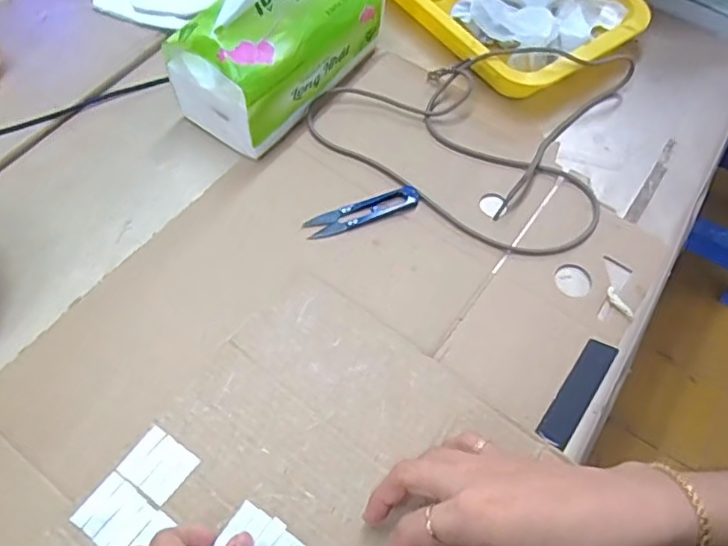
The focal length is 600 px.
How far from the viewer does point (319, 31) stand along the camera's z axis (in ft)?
1.663

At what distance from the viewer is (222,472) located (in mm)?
399

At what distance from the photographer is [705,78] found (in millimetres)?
619

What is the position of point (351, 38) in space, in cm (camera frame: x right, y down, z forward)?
(-1.1, -21.7, 55.3)

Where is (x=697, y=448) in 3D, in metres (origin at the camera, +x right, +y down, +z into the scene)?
(0.638, 0.335, 1.142)

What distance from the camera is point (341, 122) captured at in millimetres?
557

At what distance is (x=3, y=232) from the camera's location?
1.584 ft

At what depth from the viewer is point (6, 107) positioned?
545 millimetres

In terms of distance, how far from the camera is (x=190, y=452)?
0.404 meters

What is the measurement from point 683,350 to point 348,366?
3.525ft

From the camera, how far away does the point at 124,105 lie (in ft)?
1.835

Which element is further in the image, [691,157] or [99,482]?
[691,157]

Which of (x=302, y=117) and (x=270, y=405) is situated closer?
(x=270, y=405)

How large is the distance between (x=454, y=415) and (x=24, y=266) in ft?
1.160

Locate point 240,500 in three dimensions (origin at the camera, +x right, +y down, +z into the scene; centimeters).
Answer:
(-8.1, 14.8, 38.9)

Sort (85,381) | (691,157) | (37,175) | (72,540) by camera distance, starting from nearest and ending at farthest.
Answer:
(72,540)
(85,381)
(37,175)
(691,157)

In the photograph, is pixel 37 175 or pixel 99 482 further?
pixel 37 175

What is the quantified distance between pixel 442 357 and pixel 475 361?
0.082ft

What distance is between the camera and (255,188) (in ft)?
1.709

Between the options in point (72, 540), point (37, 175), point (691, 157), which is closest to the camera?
point (72, 540)

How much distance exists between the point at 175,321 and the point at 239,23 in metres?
0.237

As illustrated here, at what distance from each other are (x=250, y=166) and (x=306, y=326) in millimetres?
168

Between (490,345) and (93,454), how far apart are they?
0.293m
